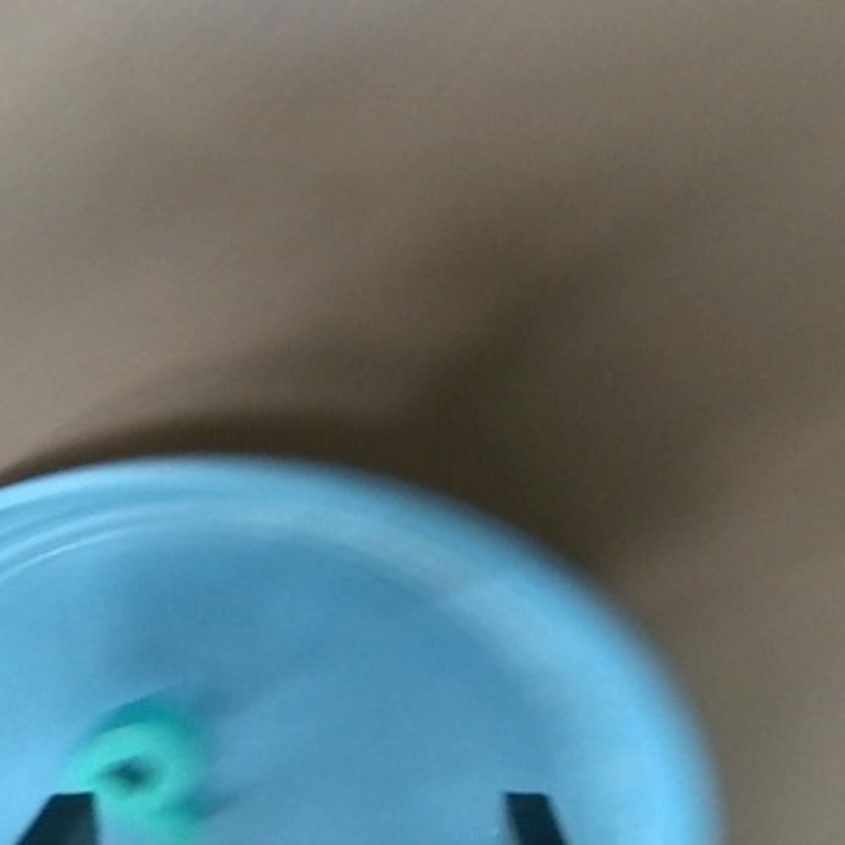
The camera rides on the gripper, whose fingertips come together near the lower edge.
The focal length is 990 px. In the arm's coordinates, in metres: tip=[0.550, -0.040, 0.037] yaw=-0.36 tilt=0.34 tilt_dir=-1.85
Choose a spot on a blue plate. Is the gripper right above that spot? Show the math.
Blue plate: at (380, 663)
Going straight down, the gripper lands at: (303, 708)
Gap right in the image ≈ 0.015 m
Gap up in the image ≈ 0.011 m
Image right, in the arm's axes = (cos(yaw), sin(yaw)) = (cos(-0.36), sin(-0.36)) = (0.936, -0.352)
Image up, in the arm's axes = (-sin(yaw), cos(yaw)) = (0.352, 0.936)
Move = gap right * image right + gap up * image up = 0.015 * (0.936, -0.352) + 0.011 * (0.352, 0.936) = (0.018, 0.005) m
Goal = tip + move = (0.550, -0.040) + (0.018, 0.005) = (0.568, -0.035) m
Length of the move = sqrt(0.018^2 + 0.005^2) = 0.019 m
Lined up (within 0.02 m)? 0.019 < 0.02, so yes
